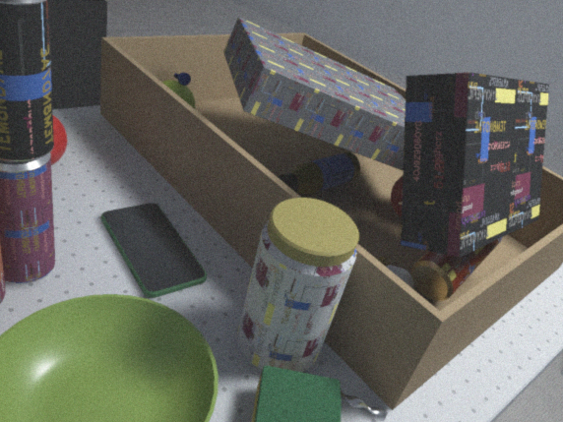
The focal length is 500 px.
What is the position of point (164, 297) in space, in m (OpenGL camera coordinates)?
(-0.116, -0.086, -0.514)

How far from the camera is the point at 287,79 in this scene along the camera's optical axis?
552 mm

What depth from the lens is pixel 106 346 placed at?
1.460ft

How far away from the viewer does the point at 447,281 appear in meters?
0.545

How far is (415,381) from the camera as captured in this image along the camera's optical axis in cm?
45.7

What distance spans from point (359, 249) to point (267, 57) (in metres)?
0.266

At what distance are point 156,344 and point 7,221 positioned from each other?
6.52 inches

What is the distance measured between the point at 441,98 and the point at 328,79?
0.242 meters

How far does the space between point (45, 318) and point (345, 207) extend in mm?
415

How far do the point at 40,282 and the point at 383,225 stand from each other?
0.424 m

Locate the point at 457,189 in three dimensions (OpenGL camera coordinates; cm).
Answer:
(15.1, 1.9, -42.3)

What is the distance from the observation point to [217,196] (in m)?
0.593

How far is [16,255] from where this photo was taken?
1.528 feet

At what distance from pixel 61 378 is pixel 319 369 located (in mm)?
223

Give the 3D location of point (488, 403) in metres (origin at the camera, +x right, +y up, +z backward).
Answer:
(0.203, -0.188, -0.488)

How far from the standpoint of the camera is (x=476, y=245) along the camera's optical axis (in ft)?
1.492

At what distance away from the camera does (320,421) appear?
0.401 meters

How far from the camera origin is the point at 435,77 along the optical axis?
42.2 cm
